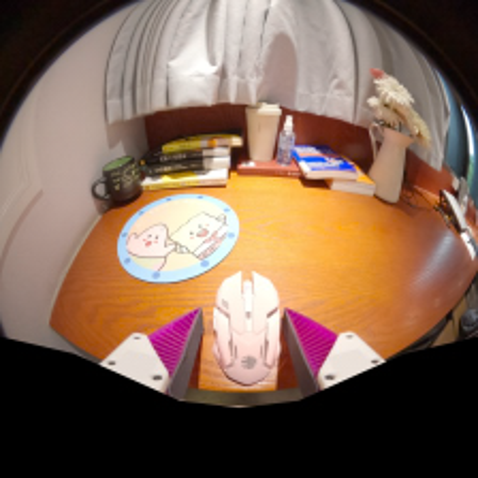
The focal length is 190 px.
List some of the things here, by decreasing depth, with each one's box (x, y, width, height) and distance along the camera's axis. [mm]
- book: [237, 160, 64, 17], 443 mm
- book: [292, 145, 67, 34], 430 mm
- book: [141, 145, 89, 19], 414 mm
- book: [141, 156, 89, 21], 412 mm
- book: [162, 132, 81, 22], 407 mm
- book: [141, 169, 87, 21], 403 mm
- clear spray bottle: [277, 115, 17, 51], 401 mm
- book: [324, 164, 52, 32], 398 mm
- white cup: [245, 102, 37, 60], 377 mm
- black mug: [92, 156, 51, 51], 325 mm
- round mouse pad: [117, 194, 122, 90], 292 mm
- pink computer mouse: [213, 271, 67, 113], 167 mm

